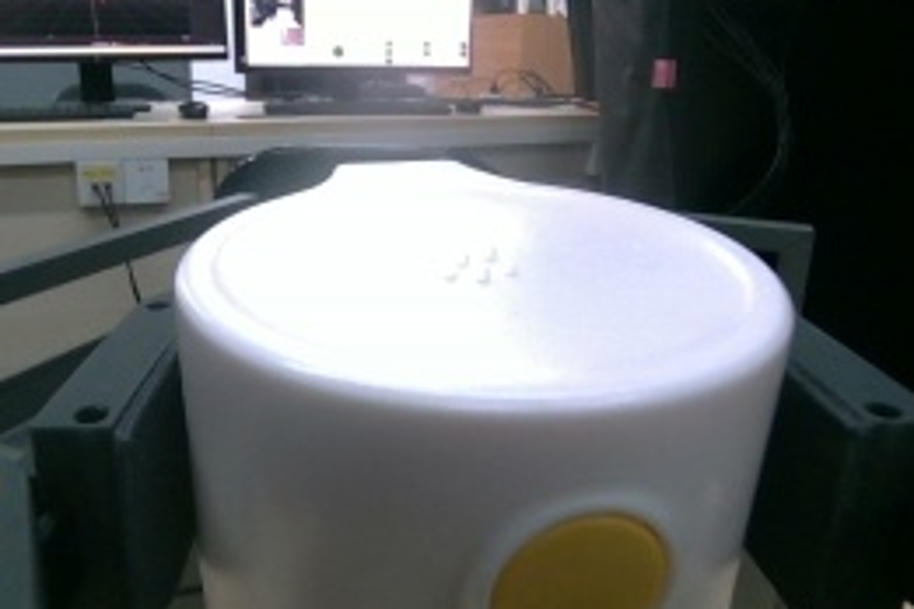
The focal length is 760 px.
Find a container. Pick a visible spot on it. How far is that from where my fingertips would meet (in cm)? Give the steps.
Where the fingertips would meet: pixel (441, 335), depth ≈ 11.4 cm
Container: pixel (478, 390), depth ≈ 5.8 cm
Forward = object depth − fingertip depth = 5.8 − 11.4 = -5.6 cm
Right of the fingertips ≈ -0.2 cm
Down from the fingertips ≈ 0.1 cm
Total distance = √(forward² + right² + down²) = √((-5.6)² + (-0.2)² + 0.1²) = 5.6 cm
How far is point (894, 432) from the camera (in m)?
0.068
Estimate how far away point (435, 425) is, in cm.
5.7
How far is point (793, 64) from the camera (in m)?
1.458
